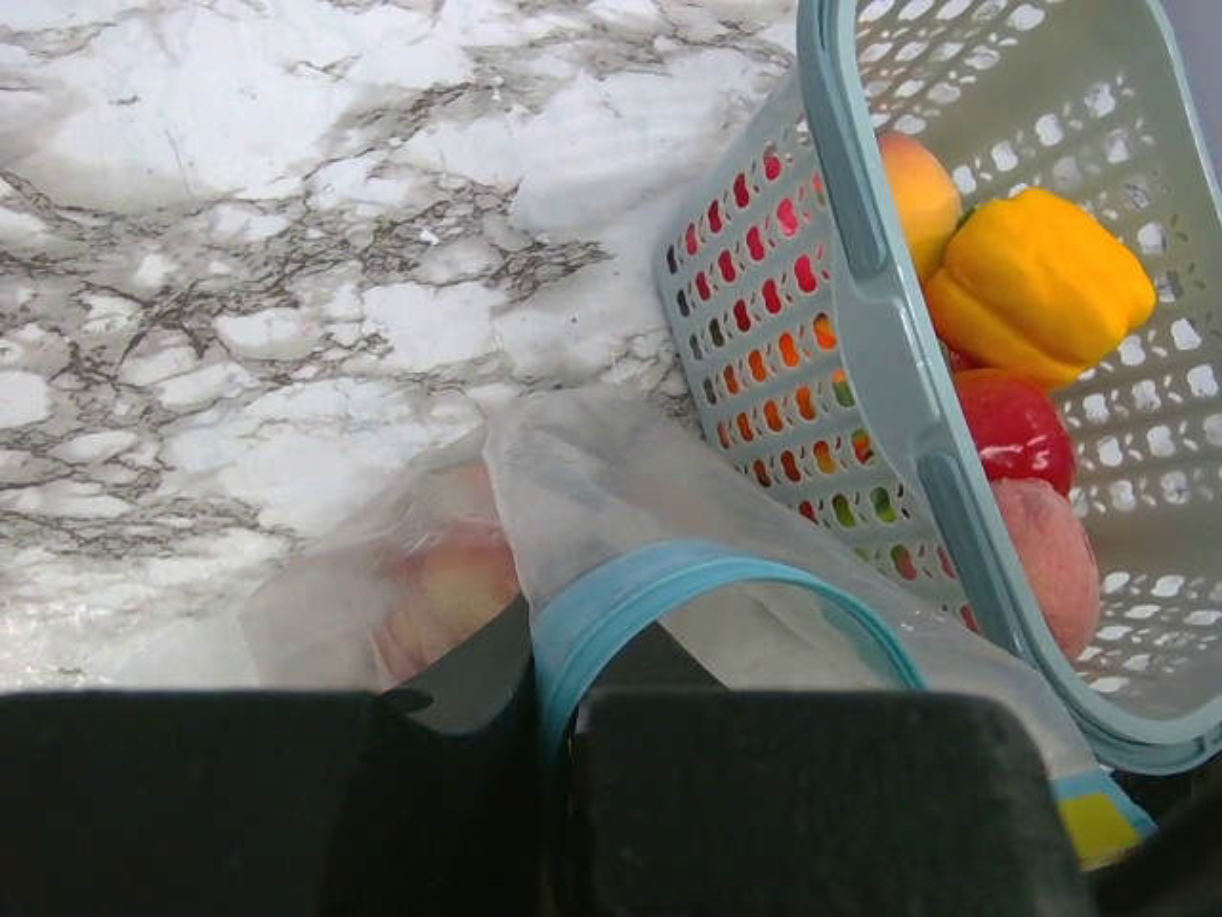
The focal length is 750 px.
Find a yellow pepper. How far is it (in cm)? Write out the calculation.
Pixel: (1037, 291)
Edge pixels: (964, 223), (1100, 359)
Size in the image = √((1100 − 964)² + (359 − 223)²) = 192 px
Actual size ≈ 8.1 cm
Distance from the camera = focal length × actual size ÷ size in the image = 750 × 8.1 ÷ 192 = 31.6 cm
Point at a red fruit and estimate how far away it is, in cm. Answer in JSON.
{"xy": [1020, 438], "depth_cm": 30.1}
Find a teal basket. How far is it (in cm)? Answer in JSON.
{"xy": [787, 277], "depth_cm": 27.9}
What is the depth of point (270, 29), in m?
0.33
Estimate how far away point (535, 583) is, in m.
0.12
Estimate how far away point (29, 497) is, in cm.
26.4
